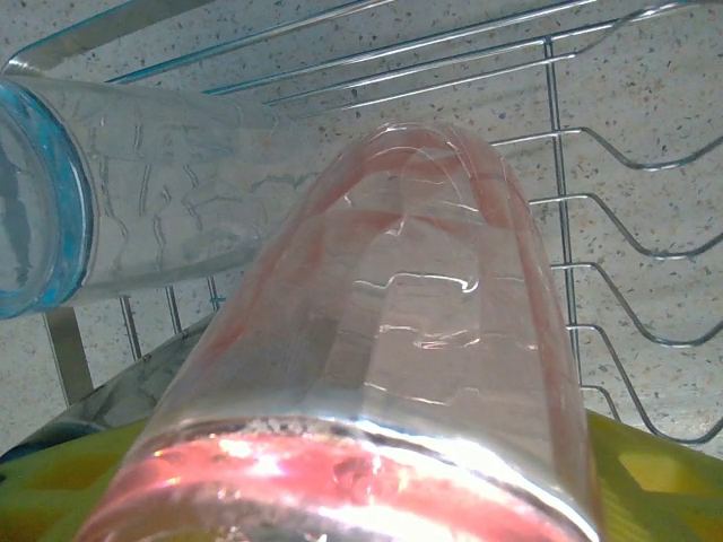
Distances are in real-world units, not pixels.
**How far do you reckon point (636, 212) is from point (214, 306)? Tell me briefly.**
Around 24.8cm.

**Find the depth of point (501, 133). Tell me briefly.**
Around 22.5cm.

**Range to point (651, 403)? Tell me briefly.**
23.0cm from the camera.

